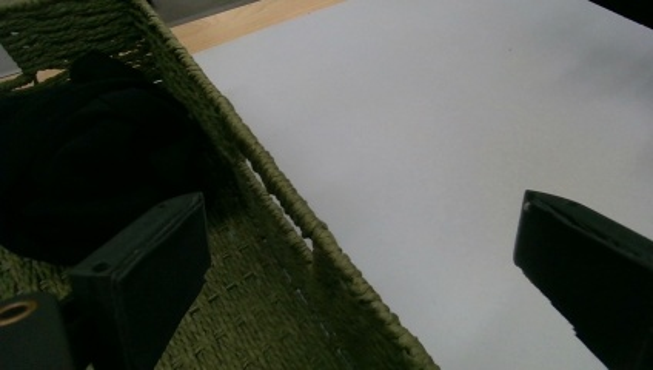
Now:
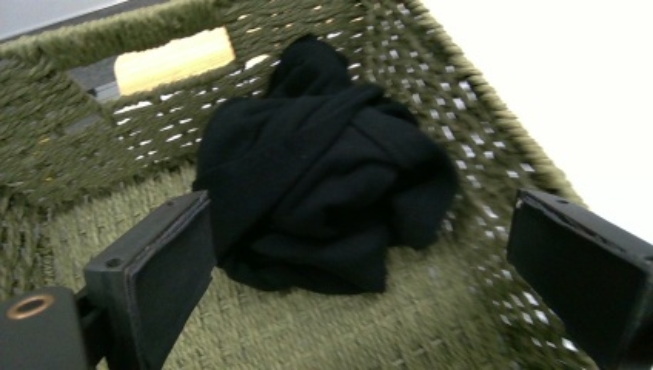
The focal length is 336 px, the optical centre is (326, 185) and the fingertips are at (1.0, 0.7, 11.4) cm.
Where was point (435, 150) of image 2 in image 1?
[165, 108]
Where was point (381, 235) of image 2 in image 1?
[151, 192]
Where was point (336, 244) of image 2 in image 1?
[103, 199]
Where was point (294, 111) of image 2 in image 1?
[49, 93]
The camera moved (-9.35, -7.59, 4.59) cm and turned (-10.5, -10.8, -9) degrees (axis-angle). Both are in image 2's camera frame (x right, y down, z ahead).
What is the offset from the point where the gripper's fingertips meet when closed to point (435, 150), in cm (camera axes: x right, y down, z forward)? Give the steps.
In image 1: (165, 108)
Lens distortion: small
With the camera's turn undone = (165, 108) rotated by (10.5, 10.8, 9) degrees = (248, 27)
Shift in x = 248 - 435 = -187 px
Pixels from centre = 248 - 326 = -78 px
Depth = (focal length · move right - pixels from centre · move ahead) / shift = (336 · (-9.35) - (-78) · 4.59) / (-187) = (-3141.6 - (-358.02)) / (-187) = -2783.58 / (-187) = 14.9 cm
Right of the camera = (x - centre x) · depth / focal length = (435 - 326) · 14.9 / 336 = 4.8 cm
Down from the camera = (y - centre y) · depth / focal length = (150 - 185) · 14.9 / 336 = -1.6 cm
Offset = (right, down, depth) - fingertips = (4.8, -1.6, 14.9) - (1.0, 0.7, 11.4) = (3.8, -2.3, 3.5) cm
If I closed now, would that point be between the fingertips? no
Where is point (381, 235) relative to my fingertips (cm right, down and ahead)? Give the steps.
In image 1: (151, 192)
Lens distortion: small
With the camera's turn undone = (151, 192) rotated by (10.5, 10.8, 9) degrees = (228, 110)
Shift in x = 228 - 381 = -153 px
Pixels from centre = 228 - 326 = -98 px
Depth = (focal length · move right - pixels from centre · move ahead) / shift = (336 · (-9.35) - (-98) · 4.59) / (-153) = (-3141.6 - (-449.82)) / (-153) = -2691.78 / (-153) = 17.6 cm
Right of the camera = (x - centre x) · depth / focal length = (381 - 326) · 17.6 / 336 = 2.9 cm
Down from the camera = (y - centre y) · depth / focal length = (235 - 185) · 17.6 / 336 = 2.6 cm
Offset = (right, down, depth) - fingertips = (2.9, 2.6, 17.6) - (1.0, 0.7, 11.4) = (1.9, 1.9, 6.2) cm
If I closed now, would that point be between the fingertips? no
